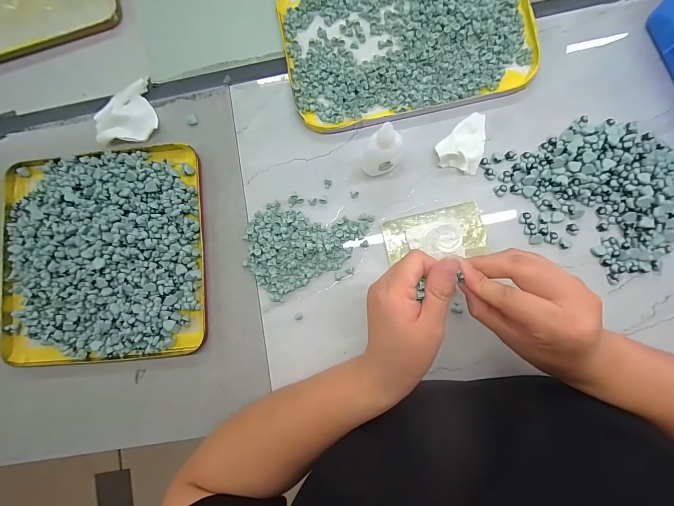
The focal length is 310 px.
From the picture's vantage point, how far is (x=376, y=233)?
34.0cm

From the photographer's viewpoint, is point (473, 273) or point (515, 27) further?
point (515, 27)

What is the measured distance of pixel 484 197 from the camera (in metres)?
0.336

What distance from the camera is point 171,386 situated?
351 millimetres

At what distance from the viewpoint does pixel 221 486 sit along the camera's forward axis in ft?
0.848

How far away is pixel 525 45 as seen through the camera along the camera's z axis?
0.344 m

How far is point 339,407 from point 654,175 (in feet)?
1.259

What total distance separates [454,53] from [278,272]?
0.313 meters

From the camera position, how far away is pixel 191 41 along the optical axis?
1.245 ft

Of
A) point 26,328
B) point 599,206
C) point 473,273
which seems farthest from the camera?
point 26,328

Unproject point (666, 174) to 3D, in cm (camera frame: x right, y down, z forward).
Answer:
(33.6, -8.0, 31.2)

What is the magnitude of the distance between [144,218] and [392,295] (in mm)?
288

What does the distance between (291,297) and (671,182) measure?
414mm

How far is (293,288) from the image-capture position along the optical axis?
340 millimetres

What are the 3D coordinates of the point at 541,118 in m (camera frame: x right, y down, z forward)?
(0.228, -0.149, 0.342)

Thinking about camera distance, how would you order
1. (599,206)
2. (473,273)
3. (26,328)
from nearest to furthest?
(473,273) < (599,206) < (26,328)

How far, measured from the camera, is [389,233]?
1.109ft

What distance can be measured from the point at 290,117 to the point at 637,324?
1.422ft

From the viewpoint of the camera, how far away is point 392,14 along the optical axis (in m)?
0.359

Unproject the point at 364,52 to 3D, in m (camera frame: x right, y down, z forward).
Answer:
(0.032, -0.235, 0.359)

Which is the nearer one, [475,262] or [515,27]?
[475,262]

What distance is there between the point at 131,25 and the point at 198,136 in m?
0.175
